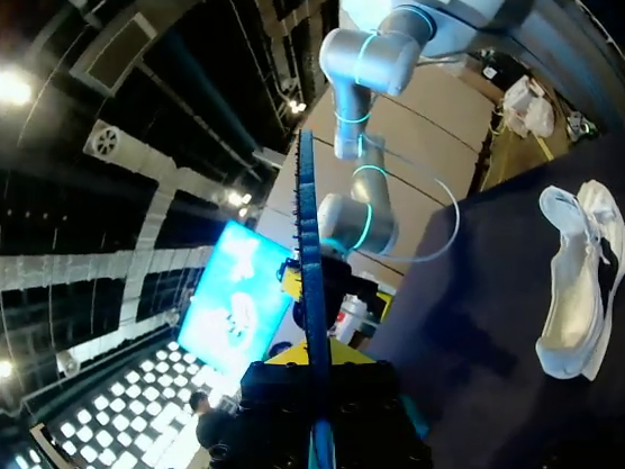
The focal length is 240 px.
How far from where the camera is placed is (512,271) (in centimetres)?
35.4

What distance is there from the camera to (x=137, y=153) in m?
3.269

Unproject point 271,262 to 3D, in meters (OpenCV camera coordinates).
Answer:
(-0.273, 0.185, 1.558)

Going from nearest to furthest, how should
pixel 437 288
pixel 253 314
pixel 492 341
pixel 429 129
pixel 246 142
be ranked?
pixel 492 341, pixel 437 288, pixel 253 314, pixel 429 129, pixel 246 142

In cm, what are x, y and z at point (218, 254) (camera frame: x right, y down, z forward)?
(-65.6, 13.5, 156.7)

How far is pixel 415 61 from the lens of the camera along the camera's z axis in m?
0.343

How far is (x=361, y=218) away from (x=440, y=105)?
8.213 feet

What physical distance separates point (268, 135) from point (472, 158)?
18.894 feet

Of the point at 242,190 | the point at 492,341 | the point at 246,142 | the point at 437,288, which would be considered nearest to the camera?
the point at 492,341

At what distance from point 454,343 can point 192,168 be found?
5.652 metres

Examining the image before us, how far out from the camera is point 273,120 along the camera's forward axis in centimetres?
627.7

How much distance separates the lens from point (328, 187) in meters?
2.231

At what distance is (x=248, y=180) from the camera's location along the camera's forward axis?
6735 mm

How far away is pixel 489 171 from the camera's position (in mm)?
1876

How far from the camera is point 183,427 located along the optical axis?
3814 millimetres

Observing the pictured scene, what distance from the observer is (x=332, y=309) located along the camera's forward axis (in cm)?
32.9

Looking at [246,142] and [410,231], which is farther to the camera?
[246,142]

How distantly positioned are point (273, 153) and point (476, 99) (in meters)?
5.263

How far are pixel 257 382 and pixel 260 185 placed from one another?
7.110 m

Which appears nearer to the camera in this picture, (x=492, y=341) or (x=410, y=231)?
(x=492, y=341)

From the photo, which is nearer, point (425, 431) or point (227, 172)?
point (425, 431)

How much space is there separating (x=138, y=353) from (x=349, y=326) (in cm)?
681.5

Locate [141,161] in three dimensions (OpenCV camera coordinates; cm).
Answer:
(-318.5, -139.3, 342.3)
